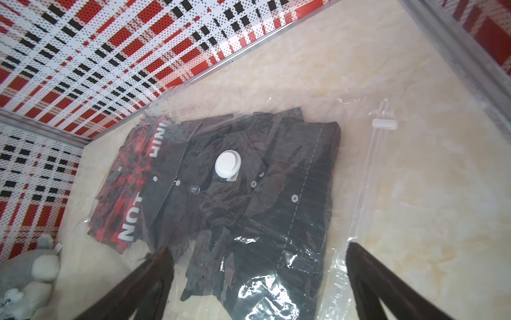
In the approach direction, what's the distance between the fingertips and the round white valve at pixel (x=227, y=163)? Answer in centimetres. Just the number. 25.2
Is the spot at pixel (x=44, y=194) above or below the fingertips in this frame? above
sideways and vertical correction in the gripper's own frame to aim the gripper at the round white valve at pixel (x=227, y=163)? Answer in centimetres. 5.9 to the left, then 8.2 down
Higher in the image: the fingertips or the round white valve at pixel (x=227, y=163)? the round white valve at pixel (x=227, y=163)
